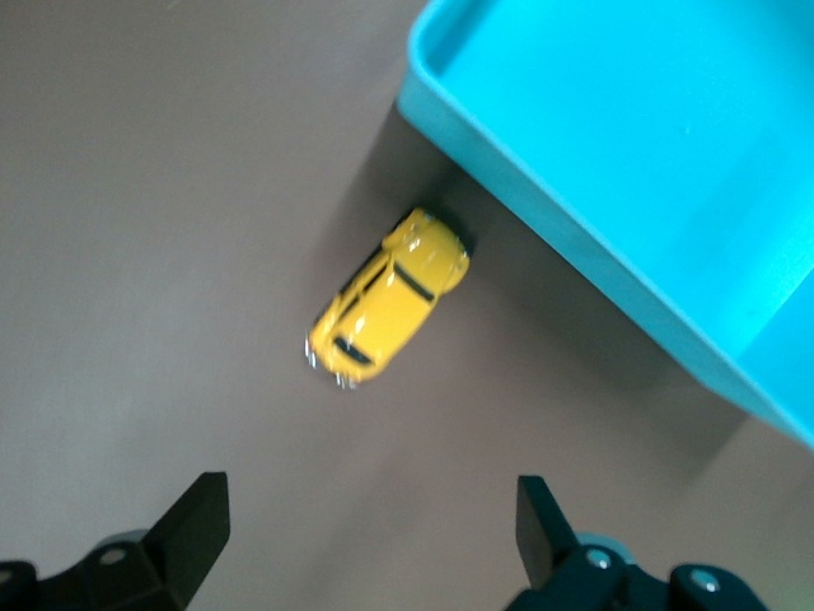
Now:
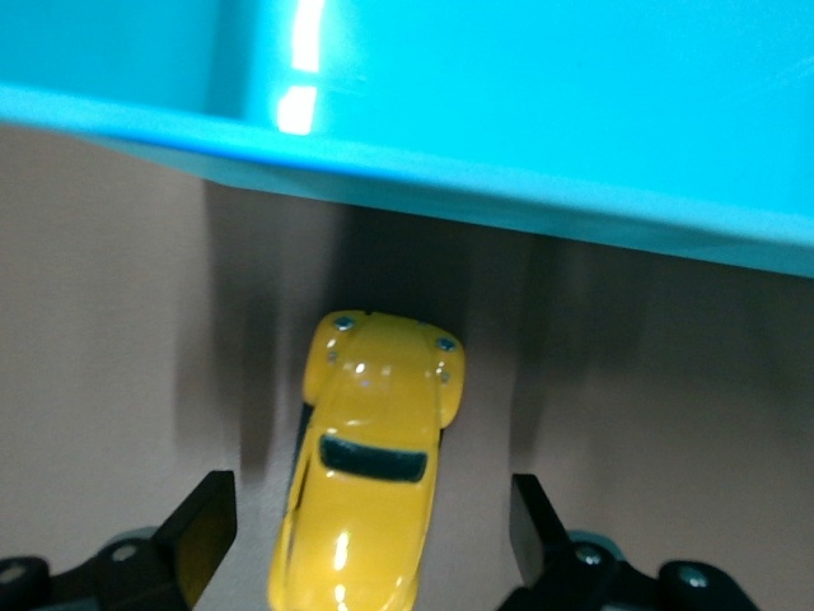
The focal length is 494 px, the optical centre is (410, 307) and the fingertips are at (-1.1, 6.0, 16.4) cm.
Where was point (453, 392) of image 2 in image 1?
[457, 276]
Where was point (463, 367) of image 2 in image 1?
[467, 268]
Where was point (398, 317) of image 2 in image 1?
[450, 229]
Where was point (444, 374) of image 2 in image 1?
[459, 265]
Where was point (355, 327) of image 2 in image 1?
[431, 221]
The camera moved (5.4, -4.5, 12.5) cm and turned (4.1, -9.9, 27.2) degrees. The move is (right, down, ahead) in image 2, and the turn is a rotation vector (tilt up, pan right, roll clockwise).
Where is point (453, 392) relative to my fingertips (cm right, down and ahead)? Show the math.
Match in image 1: (457, 276)
Lens distortion: small
Corrected for the turn = (457, 276) rotated by (-4.1, 9.9, -27.2) degrees = (530, 271)
Shift in y = 271 - 392 = -121 px
Pixels from centre = 271 - 307 = -36 px
Depth = (focal length * move down - pixels from centre * move ahead) / shift = (494 * (-4.5) - (-36) * 12.5) / (-121) = (-2223 - (-450)) / (-121) = -1773 / (-121) = 14.7 cm
Right of the camera = (x - centre x) * depth / focal length = (453 - 410) * 14.7 / 494 = 1.3 cm
Down from the camera = (y - centre y) * depth / focal length = (392 - 307) * 14.7 / 494 = 2.5 cm
From the fingertips = (right, down, depth) - fingertips = (1.3, 2.5, 14.7) - (-1.1, 6.0, 16.4) = (2.4, -3.5, -1.7) cm
Would closing now pinch that exact spot? no
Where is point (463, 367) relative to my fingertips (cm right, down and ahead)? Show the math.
Match in image 1: (467, 268)
Lens distortion: small
Corrected for the turn = (467, 268) rotated by (-4.1, 9.9, -27.2) degrees = (536, 259)
Shift in y = 259 - 367 = -108 px
Pixels from centre = 259 - 307 = -48 px
Depth = (focal length * move down - pixels from centre * move ahead) / shift = (494 * (-4.5) - (-48) * 12.5) / (-108) = (-2223 - (-600)) / (-108) = -1623 / (-108) = 15.0 cm
Right of the camera = (x - centre x) * depth / focal length = (463 - 410) * 15.0 / 494 = 1.6 cm
Down from the camera = (y - centre y) * depth / focal length = (367 - 307) * 15.0 / 494 = 1.8 cm
From the fingertips = (right, down, depth) - fingertips = (1.6, 1.8, 15.0) - (-1.1, 6.0, 16.4) = (2.7, -4.2, -1.4) cm
Would closing now pinch that exact spot? no
